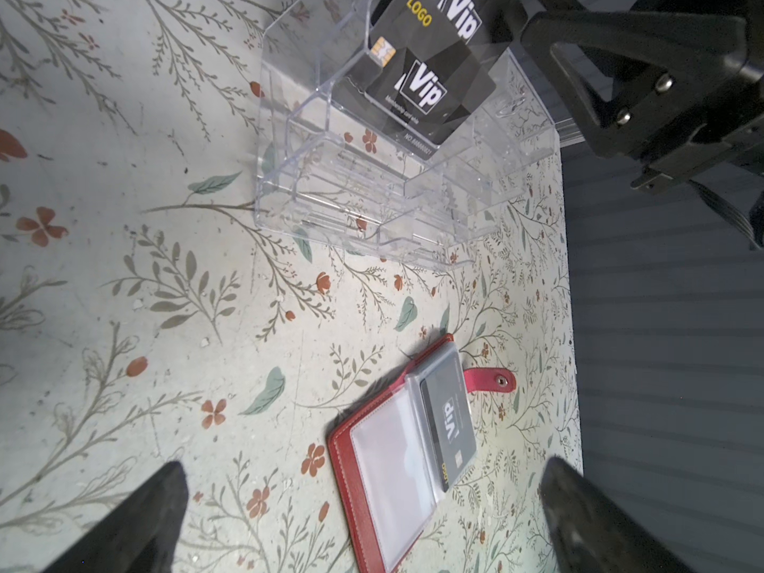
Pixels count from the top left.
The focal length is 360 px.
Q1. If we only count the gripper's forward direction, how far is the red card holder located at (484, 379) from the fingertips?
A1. About 18.5 centimetres.

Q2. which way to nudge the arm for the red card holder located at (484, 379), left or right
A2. It's right for the red card holder located at (484, 379).

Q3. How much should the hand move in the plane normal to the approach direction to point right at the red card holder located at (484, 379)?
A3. To line the gripper up with the red card holder located at (484, 379) in its own frame, it should move 11.0 centimetres right and 13.7 centimetres down.

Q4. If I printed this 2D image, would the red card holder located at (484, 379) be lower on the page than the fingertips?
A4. No.

